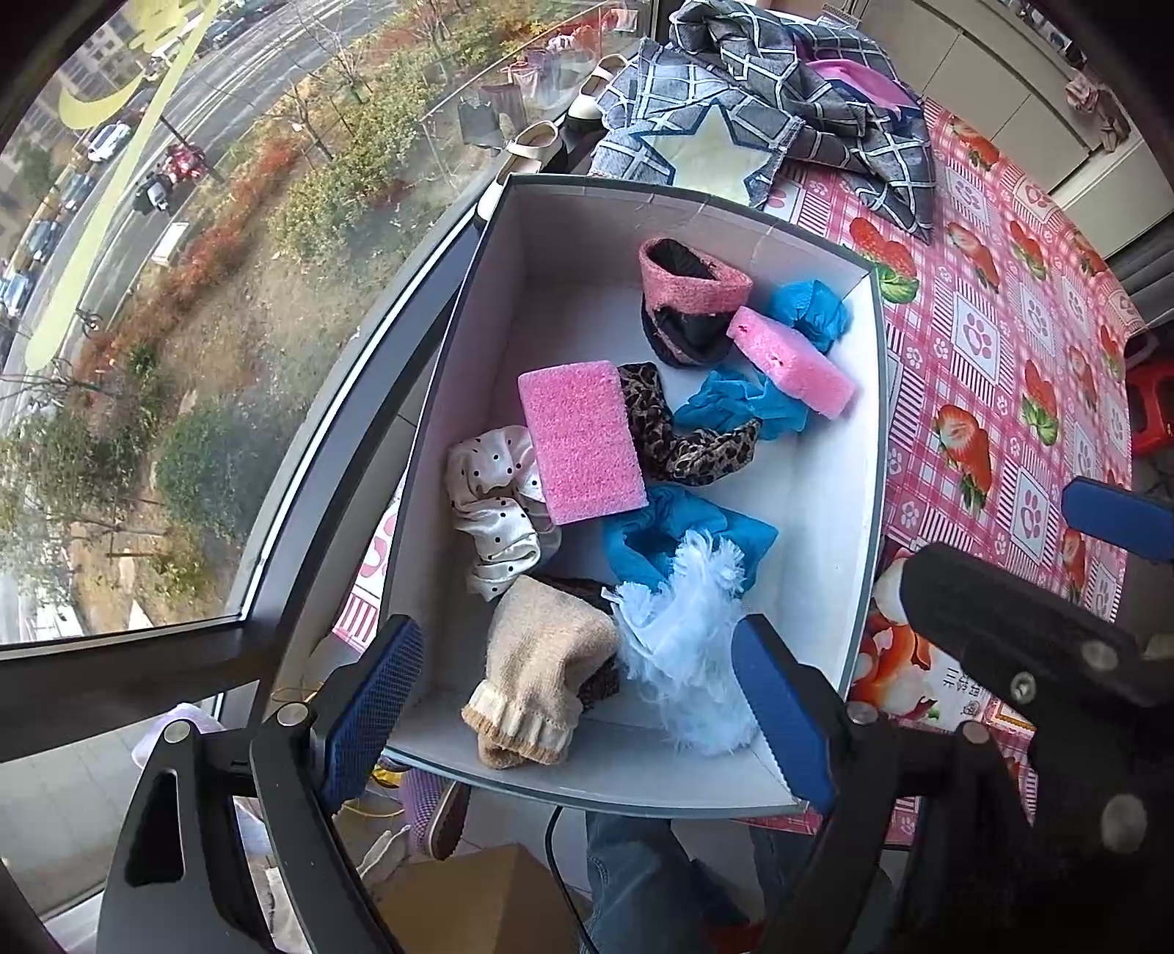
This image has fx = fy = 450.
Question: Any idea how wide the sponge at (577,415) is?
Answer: 2in

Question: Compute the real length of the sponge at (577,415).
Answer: 3in

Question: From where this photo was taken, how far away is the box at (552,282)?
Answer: 11in

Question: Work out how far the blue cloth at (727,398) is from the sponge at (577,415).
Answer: 3in

